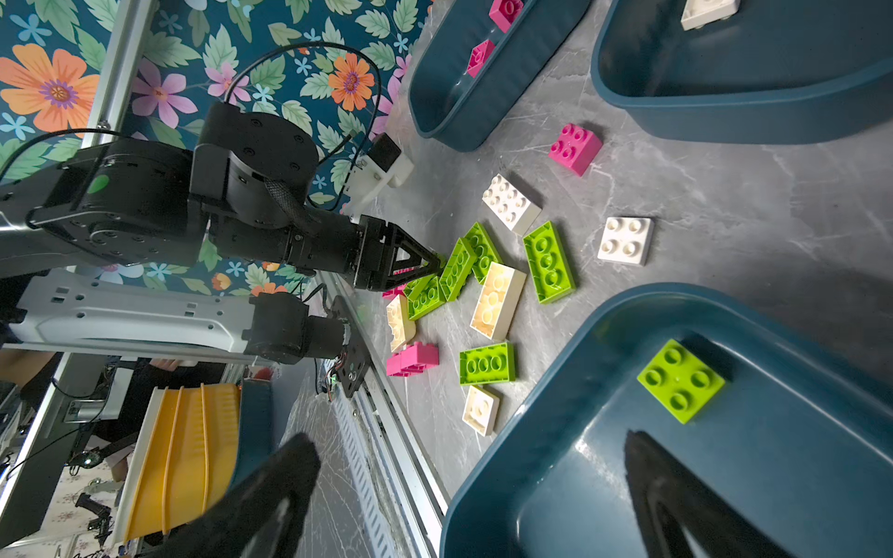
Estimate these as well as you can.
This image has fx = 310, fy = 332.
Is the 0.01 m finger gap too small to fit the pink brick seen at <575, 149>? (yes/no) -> yes
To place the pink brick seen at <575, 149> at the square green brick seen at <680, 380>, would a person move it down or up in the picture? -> down
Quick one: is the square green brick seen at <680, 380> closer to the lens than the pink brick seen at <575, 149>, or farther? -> closer
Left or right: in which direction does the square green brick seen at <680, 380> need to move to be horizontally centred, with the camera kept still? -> left
